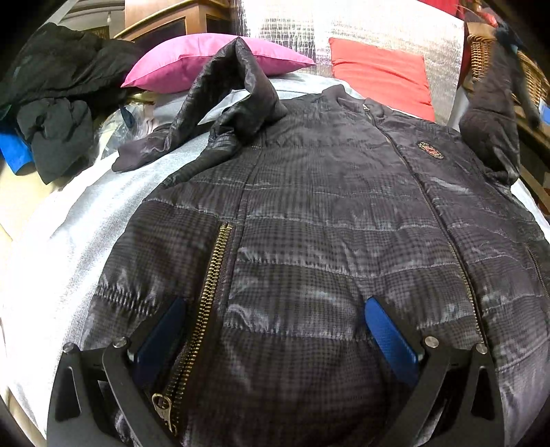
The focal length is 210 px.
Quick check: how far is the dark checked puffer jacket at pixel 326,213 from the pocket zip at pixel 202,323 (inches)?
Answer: 4.4 inches
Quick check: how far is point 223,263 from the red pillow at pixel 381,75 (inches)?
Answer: 35.1 inches
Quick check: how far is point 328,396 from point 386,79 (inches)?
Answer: 36.5 inches
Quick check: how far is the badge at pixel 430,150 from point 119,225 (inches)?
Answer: 15.9 inches
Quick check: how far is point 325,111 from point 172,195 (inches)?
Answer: 11.9 inches
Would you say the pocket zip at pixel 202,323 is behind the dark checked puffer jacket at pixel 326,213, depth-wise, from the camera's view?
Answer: no
